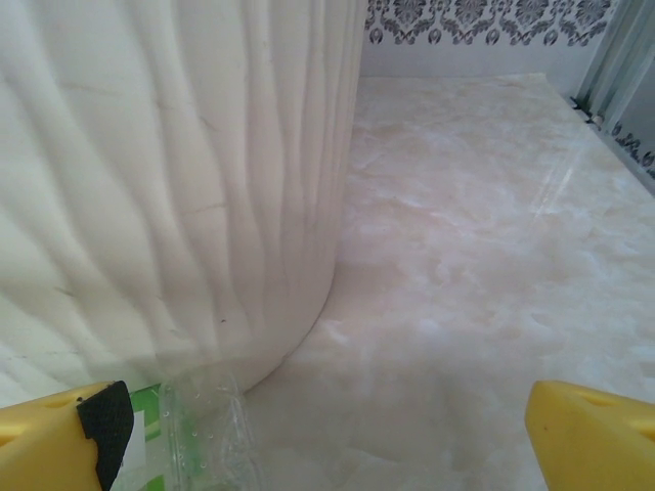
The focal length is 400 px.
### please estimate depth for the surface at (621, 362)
20.1 cm

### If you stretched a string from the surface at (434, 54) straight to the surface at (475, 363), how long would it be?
34.4 cm

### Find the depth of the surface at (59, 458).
7.0 cm

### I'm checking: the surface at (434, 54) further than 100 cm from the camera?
no

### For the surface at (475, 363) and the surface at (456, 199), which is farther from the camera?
the surface at (456, 199)

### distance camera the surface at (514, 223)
27.4 cm

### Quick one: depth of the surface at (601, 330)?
21.4 cm

